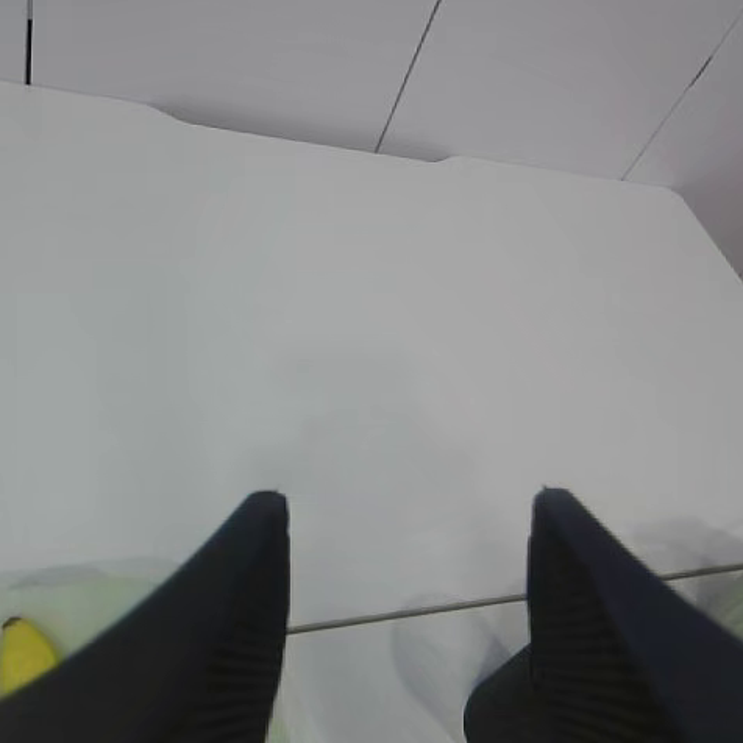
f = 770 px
remaining fingertip advance to the banana at pixel [30, 656] (millimetres)? Number only.
=> 229
Tell me if the banana at pixel [30, 656] is further right than the fingers.
=> No.
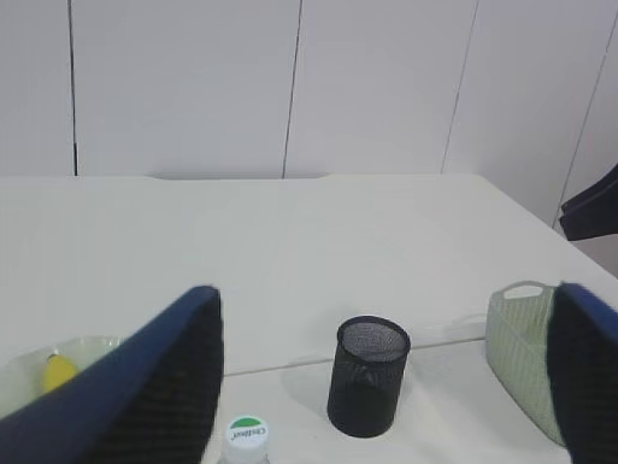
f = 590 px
remaining fingertip advance to the bottle at pixel [245, 460] (millimetres)? Number only.
=> 211
Tell me if the bottle at pixel [245, 460] is further right than the fingers.
=> No.
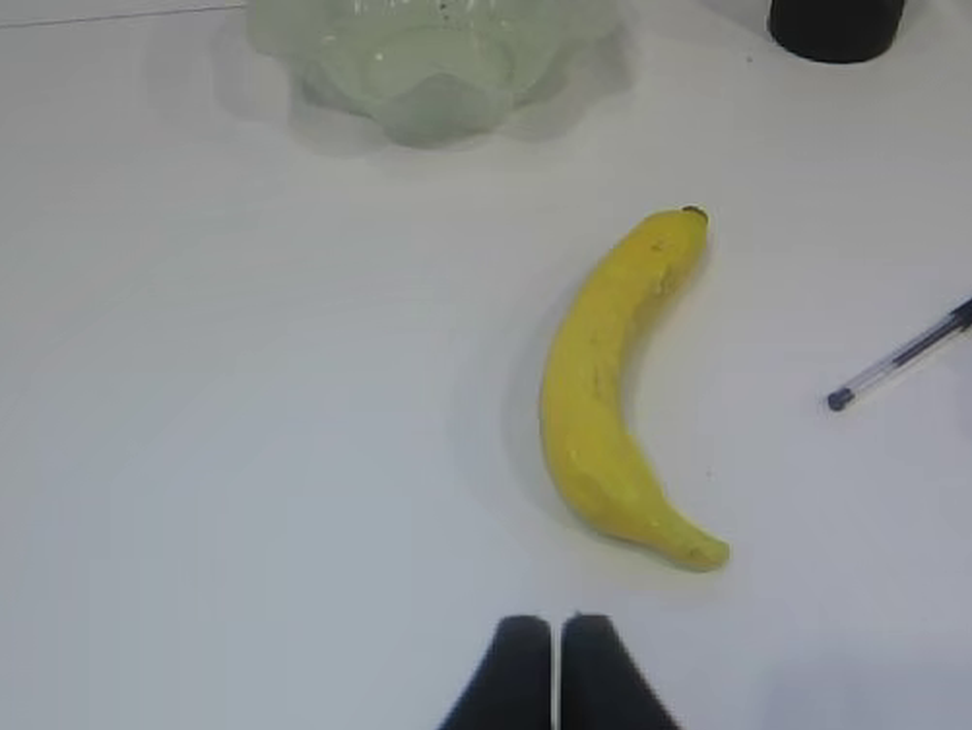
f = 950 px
remaining fingertip advance to the banana at pixel [598, 466] (millimetres)? Number only.
=> 240
Tell me if the banana at pixel [598, 466] is further right than the fingers.
=> Yes.
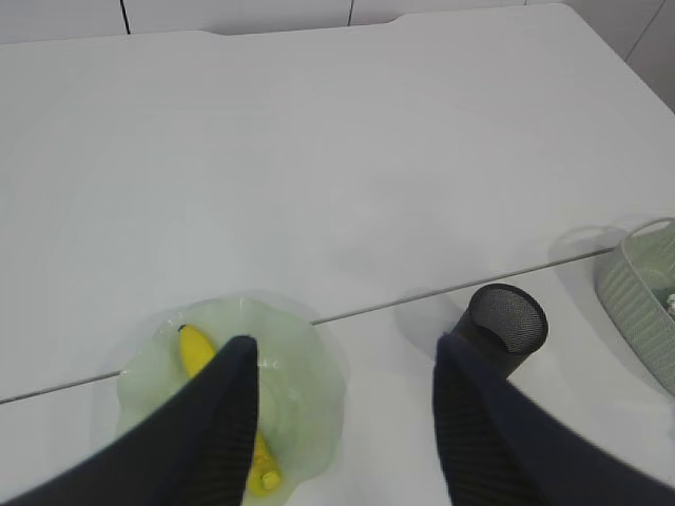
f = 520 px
remaining fingertip advance to the banana at pixel [264, 480] (millimetres)? Number only.
=> 254
Tell me if the banana at pixel [264, 480] is further right than the fingers.
=> No.
